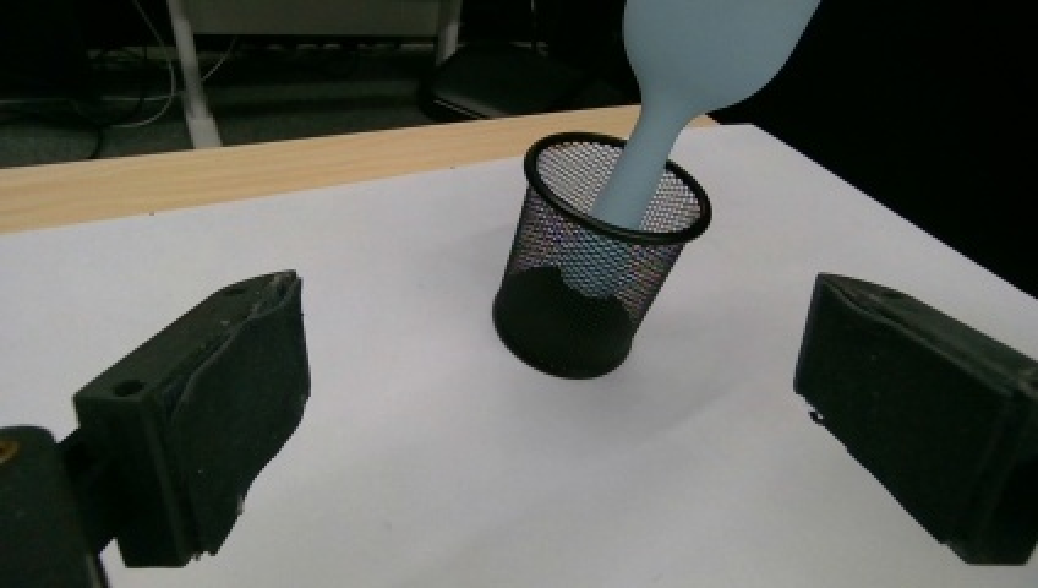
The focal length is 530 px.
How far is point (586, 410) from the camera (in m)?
0.271
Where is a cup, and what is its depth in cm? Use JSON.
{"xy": [588, 265], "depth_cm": 23.3}
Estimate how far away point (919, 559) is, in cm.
24.9
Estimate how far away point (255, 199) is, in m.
0.336
